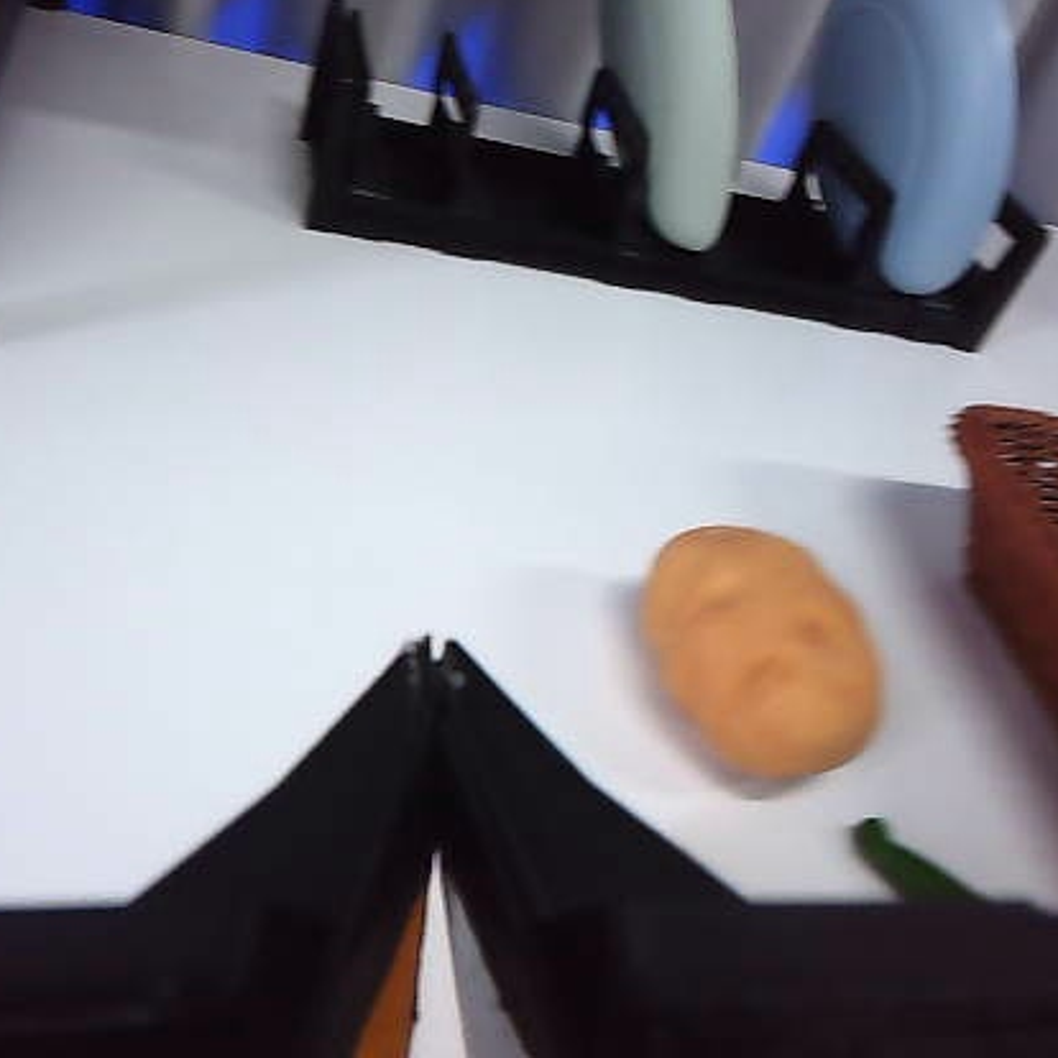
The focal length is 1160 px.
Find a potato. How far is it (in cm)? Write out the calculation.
Location: (762, 650)
Opposite edges: (671, 539), (849, 757)
Size in pixels = √((849 - 671)² + (757 - 539)²) = 281 px
Real size ≈ 8.6 cm
Depth = focal length · real size / size in pixels = 1160 · 8.6 / 281 = 35.5 cm
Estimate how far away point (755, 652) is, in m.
0.341
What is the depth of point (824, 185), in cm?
69.6
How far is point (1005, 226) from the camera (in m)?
0.654
